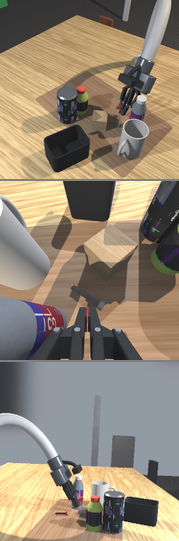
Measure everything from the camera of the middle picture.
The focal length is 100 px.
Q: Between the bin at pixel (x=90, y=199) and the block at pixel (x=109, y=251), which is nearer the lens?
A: The nearer to the camera, of the block at pixel (x=109, y=251) and the bin at pixel (x=90, y=199), is the block.
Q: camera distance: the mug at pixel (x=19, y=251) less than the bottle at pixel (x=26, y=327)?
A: no
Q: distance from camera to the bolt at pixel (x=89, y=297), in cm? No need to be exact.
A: Along the camera's viewing axis, the bolt at pixel (x=89, y=297) is 14 cm out.
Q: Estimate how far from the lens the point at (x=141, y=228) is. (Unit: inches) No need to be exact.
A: Seen from the camera, the point at (x=141, y=228) lies at a depth of 7 in.
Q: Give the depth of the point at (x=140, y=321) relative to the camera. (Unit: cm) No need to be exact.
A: In camera coordinates, the point at (x=140, y=321) has a depth of 14 cm.
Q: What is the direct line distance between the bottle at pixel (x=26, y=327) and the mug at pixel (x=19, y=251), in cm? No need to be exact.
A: The distance of the bottle at pixel (x=26, y=327) from the mug at pixel (x=19, y=251) is about 8 cm.
